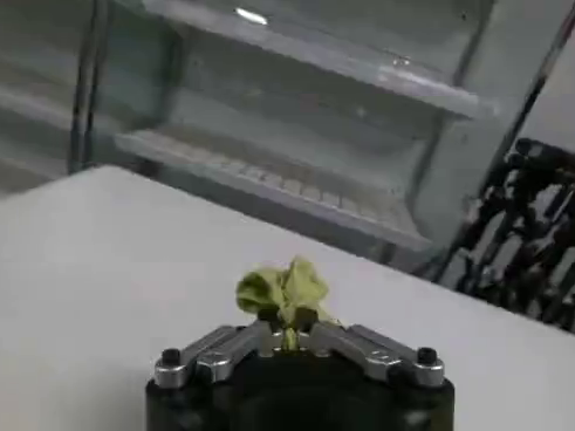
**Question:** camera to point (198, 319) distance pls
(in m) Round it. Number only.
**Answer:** 0.38

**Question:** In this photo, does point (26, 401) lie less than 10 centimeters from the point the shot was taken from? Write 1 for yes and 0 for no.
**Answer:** 0

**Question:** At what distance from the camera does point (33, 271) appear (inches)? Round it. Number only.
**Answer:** 14

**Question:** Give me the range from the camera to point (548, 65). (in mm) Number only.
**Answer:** 831

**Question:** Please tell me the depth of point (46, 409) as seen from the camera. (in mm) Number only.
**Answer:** 246

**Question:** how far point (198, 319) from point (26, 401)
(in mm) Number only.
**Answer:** 163

